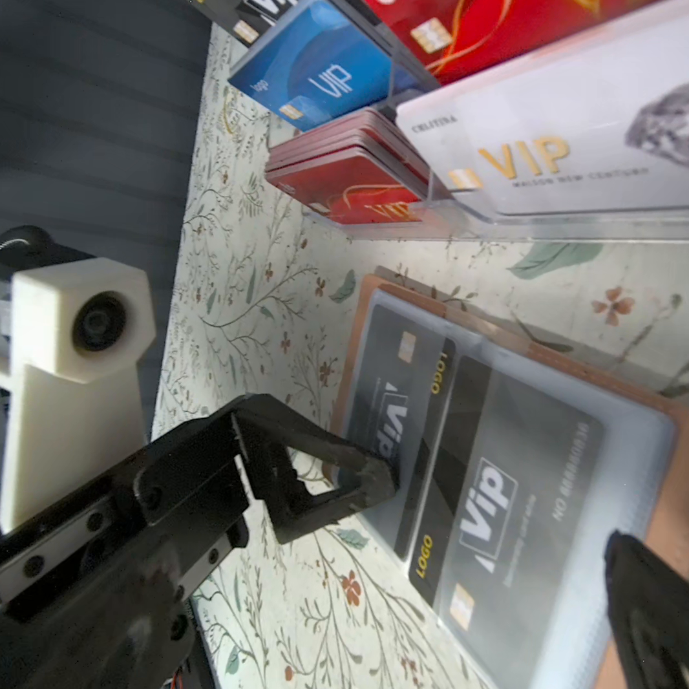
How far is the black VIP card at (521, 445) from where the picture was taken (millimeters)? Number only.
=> 133
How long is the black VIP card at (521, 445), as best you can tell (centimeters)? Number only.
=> 8.5
